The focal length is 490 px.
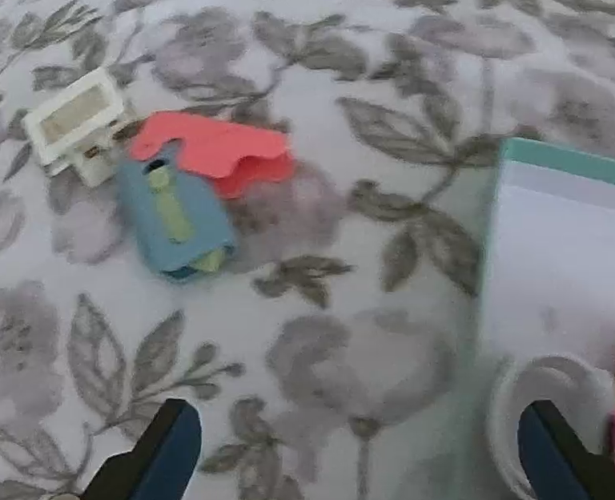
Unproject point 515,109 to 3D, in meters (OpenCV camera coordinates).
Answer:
(0.102, -0.071, 0.223)

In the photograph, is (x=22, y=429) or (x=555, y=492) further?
(x=22, y=429)

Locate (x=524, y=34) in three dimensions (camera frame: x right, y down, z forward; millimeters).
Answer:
(124, -129, 249)

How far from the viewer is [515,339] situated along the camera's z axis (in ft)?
0.572

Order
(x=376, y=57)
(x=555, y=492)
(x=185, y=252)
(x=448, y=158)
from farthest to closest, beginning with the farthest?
(x=376, y=57)
(x=448, y=158)
(x=185, y=252)
(x=555, y=492)

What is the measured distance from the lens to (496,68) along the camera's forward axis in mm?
231

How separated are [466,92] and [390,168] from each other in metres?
0.061

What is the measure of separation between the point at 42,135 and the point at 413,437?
8.57 inches

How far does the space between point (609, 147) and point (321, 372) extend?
0.590ft

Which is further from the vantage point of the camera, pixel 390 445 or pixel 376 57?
pixel 376 57

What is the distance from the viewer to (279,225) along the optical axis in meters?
0.209

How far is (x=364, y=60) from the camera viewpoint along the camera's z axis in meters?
0.242

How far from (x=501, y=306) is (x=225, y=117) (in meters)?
0.156

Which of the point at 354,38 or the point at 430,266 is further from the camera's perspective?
the point at 354,38

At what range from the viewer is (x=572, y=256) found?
186 mm

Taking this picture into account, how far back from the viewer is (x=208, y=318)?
7.62 inches

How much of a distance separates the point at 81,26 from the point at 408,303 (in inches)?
11.30

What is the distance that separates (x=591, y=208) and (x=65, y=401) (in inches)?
9.62

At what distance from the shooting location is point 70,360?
0.191m

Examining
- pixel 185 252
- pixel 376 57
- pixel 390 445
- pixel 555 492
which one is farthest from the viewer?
pixel 376 57

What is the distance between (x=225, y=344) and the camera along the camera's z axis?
18.8 centimetres

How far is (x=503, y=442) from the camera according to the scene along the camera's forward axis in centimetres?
14.2

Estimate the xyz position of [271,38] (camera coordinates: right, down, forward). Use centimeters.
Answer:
(-2.2, -11.8, 25.7)
